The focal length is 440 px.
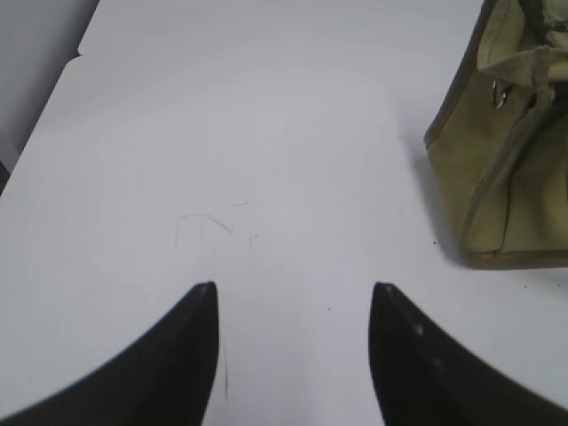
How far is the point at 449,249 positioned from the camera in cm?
37.7

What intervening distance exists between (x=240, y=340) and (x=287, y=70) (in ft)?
1.198

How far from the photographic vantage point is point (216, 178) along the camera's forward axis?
437mm

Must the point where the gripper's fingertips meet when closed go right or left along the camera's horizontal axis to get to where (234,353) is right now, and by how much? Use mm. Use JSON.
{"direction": "left", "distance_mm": 39}

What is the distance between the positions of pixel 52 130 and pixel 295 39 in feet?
1.106

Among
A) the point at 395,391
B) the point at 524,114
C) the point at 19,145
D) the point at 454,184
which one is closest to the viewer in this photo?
the point at 395,391

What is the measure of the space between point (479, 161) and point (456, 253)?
0.262 feet

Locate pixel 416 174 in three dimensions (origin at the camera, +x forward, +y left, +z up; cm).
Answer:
(43.9, -13.3, 2.4)

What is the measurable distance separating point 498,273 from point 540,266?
3.5 centimetres

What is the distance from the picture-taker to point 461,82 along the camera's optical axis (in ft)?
1.190

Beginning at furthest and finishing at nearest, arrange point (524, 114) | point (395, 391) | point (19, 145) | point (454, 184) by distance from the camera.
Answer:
point (19, 145) > point (454, 184) > point (524, 114) > point (395, 391)

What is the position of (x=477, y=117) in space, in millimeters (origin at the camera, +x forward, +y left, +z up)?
(357, -158, 66)

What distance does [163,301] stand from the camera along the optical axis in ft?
1.141

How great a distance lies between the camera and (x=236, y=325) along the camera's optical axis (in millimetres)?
333

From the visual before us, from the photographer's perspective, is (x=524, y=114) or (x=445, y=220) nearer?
(x=524, y=114)

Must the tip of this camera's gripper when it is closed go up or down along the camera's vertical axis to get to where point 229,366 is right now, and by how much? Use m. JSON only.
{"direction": "down", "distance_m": 0.085}

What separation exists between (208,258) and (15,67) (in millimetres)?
348

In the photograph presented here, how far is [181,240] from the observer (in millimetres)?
387

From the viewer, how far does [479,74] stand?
1.110ft

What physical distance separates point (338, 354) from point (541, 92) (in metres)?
0.215

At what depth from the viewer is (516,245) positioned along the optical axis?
34.7 cm

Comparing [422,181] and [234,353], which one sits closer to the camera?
[234,353]

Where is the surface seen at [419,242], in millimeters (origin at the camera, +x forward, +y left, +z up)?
(383, -118, -39)

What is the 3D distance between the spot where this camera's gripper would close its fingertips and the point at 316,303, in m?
0.231

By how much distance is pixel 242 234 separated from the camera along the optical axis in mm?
390

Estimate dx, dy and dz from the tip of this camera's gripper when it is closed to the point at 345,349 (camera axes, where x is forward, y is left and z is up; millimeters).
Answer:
(201, -42, -75)

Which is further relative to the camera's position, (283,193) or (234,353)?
(283,193)
